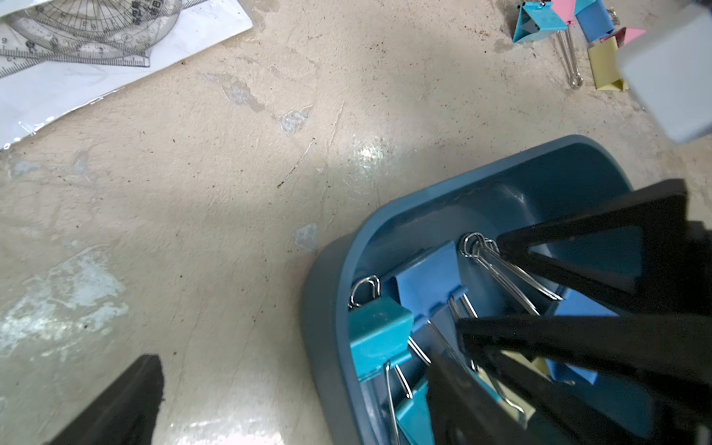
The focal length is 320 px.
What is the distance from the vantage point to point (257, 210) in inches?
6.74

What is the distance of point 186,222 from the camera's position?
0.152 metres

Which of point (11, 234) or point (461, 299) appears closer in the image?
point (11, 234)

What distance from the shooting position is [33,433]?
114 millimetres

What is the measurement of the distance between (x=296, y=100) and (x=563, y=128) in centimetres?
27.4

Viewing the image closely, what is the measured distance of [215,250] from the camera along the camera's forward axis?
15.7 cm

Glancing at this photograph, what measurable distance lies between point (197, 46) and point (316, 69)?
75 mm

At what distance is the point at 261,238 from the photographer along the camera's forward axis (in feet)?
0.559

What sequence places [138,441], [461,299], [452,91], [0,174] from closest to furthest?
[138,441]
[0,174]
[461,299]
[452,91]

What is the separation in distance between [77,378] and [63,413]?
0.012m

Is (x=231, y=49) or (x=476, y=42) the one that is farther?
(x=476, y=42)

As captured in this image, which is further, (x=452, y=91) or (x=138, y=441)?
(x=452, y=91)

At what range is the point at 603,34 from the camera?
39.9 centimetres

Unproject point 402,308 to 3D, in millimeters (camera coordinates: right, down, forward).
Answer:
(22, 42, 182)

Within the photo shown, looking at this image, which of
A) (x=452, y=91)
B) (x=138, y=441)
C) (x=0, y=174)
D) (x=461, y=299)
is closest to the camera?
(x=138, y=441)

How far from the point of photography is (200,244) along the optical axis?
15.4cm

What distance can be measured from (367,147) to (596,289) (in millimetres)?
137

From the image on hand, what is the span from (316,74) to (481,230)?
157mm

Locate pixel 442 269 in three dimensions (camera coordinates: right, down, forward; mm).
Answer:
(50, 25, 213)

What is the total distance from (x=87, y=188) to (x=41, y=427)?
3.57 inches

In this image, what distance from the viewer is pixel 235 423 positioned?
153 mm

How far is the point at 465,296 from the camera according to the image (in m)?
0.232

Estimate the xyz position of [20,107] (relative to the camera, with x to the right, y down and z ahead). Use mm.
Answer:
(-148, -47, 116)
